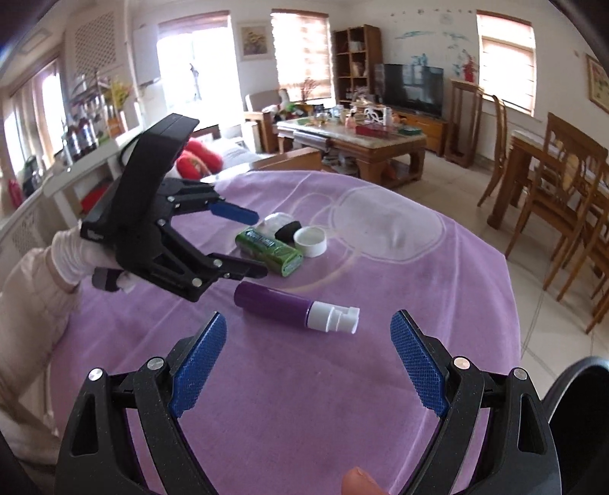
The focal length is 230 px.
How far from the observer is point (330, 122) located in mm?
2083

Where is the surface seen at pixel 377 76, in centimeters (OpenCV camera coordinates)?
(115.9, -285.9, 285.8)

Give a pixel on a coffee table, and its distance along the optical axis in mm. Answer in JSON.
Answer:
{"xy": [354, 141], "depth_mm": 1578}

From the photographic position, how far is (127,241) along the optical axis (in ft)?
0.44

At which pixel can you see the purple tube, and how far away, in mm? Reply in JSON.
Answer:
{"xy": [293, 308], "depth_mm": 185}

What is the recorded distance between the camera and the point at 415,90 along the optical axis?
8.194ft

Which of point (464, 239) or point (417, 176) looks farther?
point (417, 176)

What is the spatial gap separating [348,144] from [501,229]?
1.42m

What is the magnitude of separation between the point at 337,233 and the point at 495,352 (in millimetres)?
217

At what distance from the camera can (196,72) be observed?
219.6 centimetres

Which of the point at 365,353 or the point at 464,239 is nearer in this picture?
the point at 365,353

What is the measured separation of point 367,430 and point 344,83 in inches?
182.80

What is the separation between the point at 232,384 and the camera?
0.502 feet

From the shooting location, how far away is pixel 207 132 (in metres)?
2.42

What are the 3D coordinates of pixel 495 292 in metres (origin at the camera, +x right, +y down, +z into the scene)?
(0.203, 0.040, 0.189)

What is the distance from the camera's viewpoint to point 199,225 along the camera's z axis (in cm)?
32.8

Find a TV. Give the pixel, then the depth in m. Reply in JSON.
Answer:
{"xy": [413, 90], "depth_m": 2.518}

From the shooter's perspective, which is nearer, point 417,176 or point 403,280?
point 403,280

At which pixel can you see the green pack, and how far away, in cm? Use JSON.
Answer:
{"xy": [268, 248], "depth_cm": 24.0}

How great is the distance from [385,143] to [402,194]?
0.48 meters

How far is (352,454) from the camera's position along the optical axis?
0.355 ft
